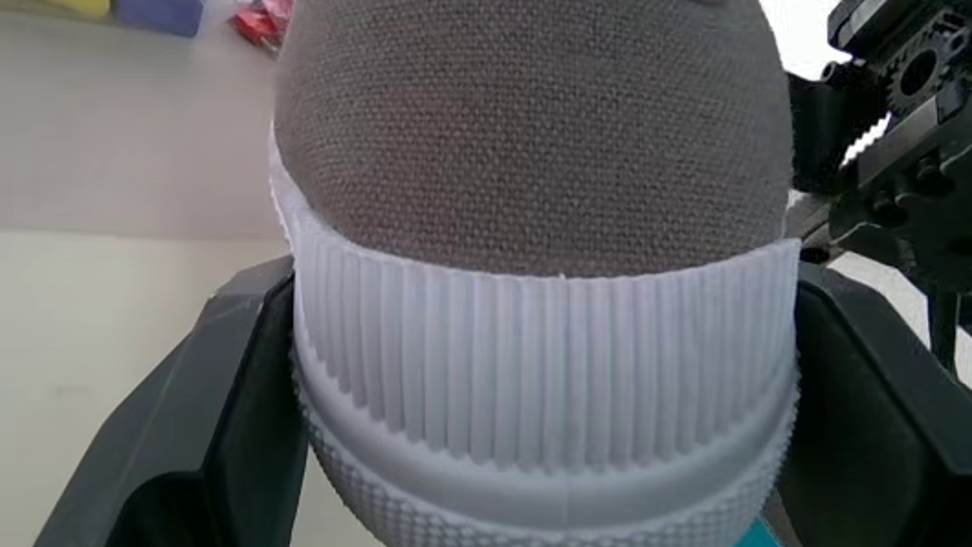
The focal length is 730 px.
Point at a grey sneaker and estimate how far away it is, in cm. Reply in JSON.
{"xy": [530, 149], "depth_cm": 6.5}
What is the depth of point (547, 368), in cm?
6.3
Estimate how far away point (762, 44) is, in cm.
7.5
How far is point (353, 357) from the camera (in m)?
0.069
